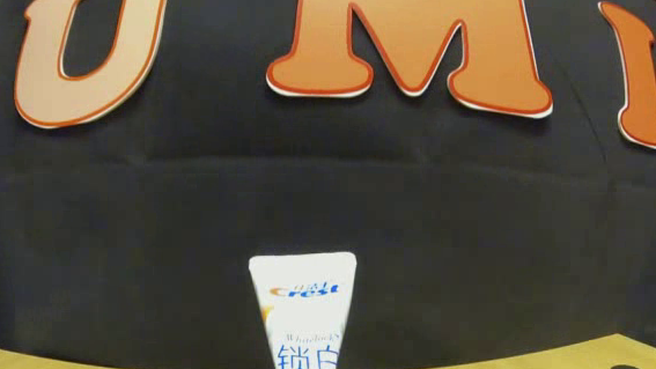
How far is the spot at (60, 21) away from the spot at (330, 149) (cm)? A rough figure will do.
approximately 49 cm
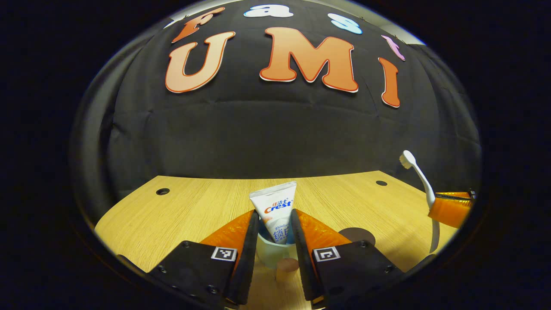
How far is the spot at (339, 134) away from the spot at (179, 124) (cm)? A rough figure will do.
approximately 63 cm
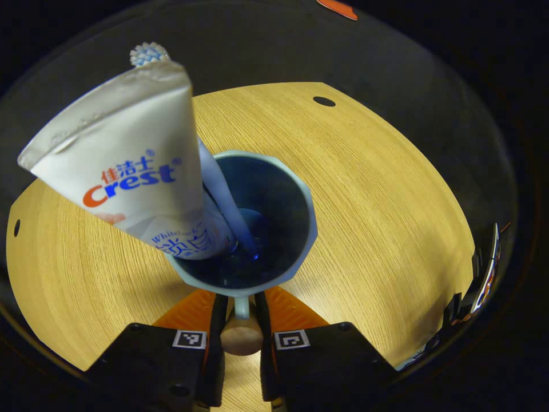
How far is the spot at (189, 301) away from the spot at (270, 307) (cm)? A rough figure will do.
approximately 5 cm
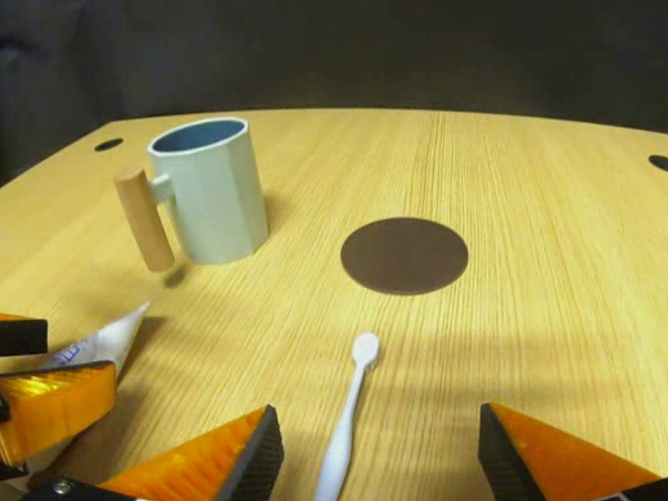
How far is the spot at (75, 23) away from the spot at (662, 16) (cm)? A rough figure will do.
approximately 105 cm
